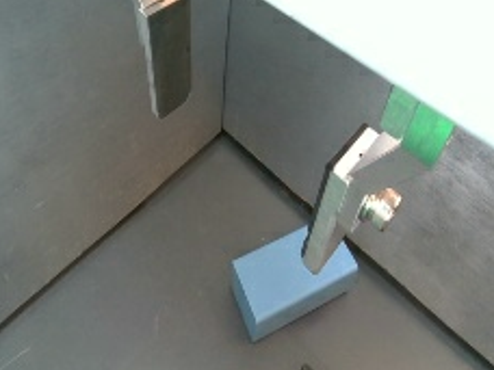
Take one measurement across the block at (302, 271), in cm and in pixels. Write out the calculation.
Physical span ≈ 10.3 cm
Edge pixels: (238, 304), (347, 250)
Apparent span = sqrt((347 - 238)^2 + (304 - 250)^2) = 122 px
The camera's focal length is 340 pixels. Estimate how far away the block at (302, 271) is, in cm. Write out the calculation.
Distance from the camera = focal length * physical span / apparent span = 340 * 10.3 / 122 = 28.7 cm
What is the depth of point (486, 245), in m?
0.279
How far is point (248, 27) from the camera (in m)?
0.389
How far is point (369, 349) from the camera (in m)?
0.293
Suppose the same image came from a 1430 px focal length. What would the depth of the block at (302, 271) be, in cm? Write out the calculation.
Distance from the camera = focal length * physical span / apparent span = 1430 * 10.3 / 122 = 120.7 cm
